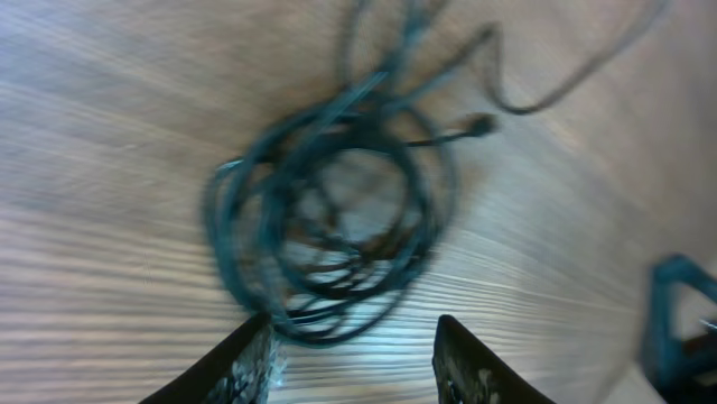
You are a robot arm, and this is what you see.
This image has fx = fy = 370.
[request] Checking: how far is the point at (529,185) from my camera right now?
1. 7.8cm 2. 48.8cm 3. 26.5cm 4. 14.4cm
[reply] 3.
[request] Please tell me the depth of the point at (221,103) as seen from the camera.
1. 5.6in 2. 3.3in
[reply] 1.
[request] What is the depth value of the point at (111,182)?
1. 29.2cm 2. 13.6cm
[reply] 2.
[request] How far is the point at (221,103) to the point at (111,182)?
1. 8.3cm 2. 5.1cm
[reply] 2.
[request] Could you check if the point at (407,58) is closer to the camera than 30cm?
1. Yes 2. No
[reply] 1.
